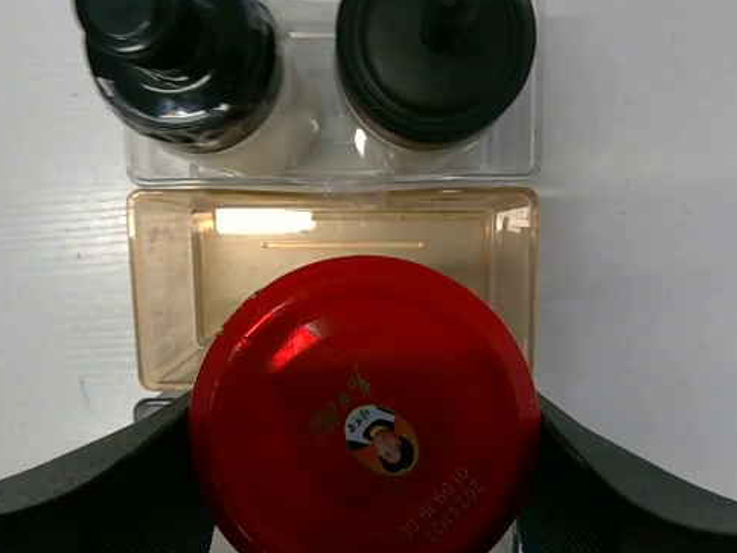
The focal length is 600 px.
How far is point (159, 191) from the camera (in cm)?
23.2
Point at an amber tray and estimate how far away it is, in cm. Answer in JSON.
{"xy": [198, 273], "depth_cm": 29.4}
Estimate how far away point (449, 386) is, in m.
0.108
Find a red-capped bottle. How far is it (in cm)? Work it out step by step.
Position in the image: (350, 389)
Opposite edges: (205, 492), (526, 364)
Span in the image = √((526 − 205)² + (492 − 364)²) = 346 px
Physical span ≈ 6.3 cm
Depth = focal length × physical span ÷ span in the image = 600 × 6.3 ÷ 346 = 10.9 cm
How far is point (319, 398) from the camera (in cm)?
10.6
